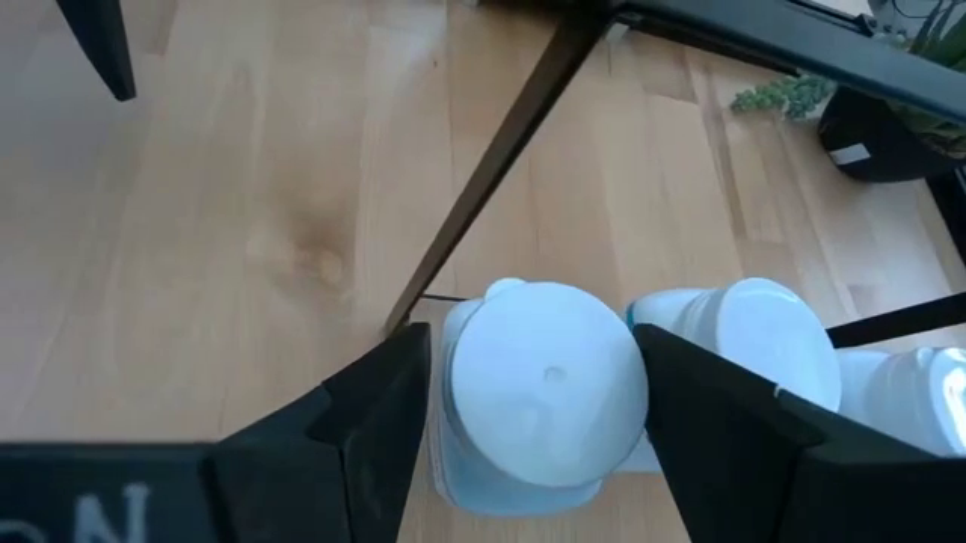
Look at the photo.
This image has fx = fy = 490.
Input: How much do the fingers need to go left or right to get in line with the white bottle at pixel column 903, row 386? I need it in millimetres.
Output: 103 mm right.
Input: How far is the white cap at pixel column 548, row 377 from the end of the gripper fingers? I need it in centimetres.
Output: About 1.6 cm.
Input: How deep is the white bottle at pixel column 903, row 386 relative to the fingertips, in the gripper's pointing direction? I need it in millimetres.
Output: About 15 mm.
